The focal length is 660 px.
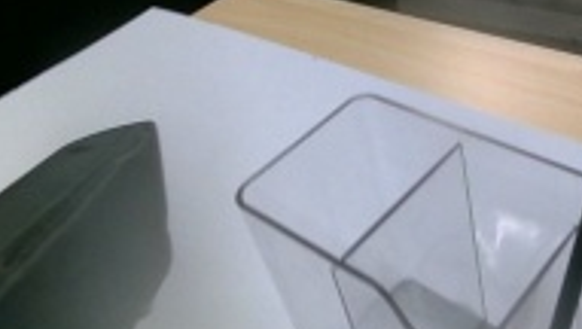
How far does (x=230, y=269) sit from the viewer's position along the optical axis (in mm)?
322

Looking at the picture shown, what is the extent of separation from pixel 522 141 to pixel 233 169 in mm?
158

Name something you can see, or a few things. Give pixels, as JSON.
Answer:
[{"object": "clear plastic organizer", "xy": [470, 293]}]

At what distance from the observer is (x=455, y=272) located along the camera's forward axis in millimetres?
225

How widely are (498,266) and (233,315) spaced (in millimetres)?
126

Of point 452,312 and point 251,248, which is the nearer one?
point 452,312

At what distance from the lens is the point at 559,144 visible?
322 mm

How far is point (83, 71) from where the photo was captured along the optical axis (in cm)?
51.2

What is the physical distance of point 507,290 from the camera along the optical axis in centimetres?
22.8

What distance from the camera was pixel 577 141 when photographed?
1.052ft

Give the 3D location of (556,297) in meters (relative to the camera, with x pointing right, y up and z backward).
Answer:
(0.074, -0.038, -0.179)

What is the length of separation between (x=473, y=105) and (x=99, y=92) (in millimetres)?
255

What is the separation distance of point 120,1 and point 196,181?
684mm

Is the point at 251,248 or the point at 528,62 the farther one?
the point at 528,62

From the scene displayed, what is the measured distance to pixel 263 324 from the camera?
29.3 centimetres

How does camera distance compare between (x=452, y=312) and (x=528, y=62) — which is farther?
(x=528, y=62)

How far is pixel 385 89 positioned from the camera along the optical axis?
0.398 m

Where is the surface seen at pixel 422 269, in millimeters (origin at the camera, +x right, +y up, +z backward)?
(42, -33, -210)
